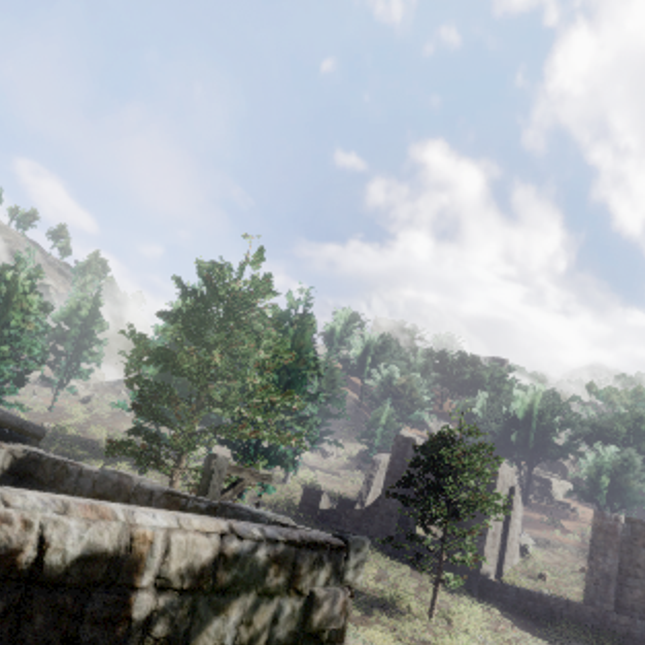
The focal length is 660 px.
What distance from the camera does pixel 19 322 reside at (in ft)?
105

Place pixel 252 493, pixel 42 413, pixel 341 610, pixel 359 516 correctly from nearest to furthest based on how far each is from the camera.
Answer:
pixel 341 610, pixel 359 516, pixel 252 493, pixel 42 413

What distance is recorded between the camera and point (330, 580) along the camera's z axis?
6366 millimetres

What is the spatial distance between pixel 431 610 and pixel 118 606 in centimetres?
2289

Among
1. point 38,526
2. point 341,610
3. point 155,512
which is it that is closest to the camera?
point 38,526

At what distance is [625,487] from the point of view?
5700 cm

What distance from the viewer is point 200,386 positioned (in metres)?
22.0

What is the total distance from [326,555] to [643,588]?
29.8 meters

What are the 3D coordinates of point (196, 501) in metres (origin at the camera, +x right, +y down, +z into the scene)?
(-1.47, 2.10, 7.74)

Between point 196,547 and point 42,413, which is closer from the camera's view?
point 196,547

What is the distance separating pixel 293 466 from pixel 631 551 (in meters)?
16.3

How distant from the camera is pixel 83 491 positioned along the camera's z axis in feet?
29.0

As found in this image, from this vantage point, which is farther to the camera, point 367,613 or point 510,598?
point 510,598

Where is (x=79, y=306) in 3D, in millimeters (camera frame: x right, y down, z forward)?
(-22419, -1375, 60941)

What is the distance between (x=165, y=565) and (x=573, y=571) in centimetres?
4519

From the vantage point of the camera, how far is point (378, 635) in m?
20.8

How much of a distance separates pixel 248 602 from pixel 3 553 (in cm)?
230

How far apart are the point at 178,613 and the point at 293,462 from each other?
87.8 feet

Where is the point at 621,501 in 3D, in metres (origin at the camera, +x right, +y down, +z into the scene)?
(25.65, 15.54, 56.78)

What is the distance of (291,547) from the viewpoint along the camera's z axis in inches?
229

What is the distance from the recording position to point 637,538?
31025mm

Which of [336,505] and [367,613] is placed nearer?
[367,613]

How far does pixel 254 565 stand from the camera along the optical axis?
5.43 metres
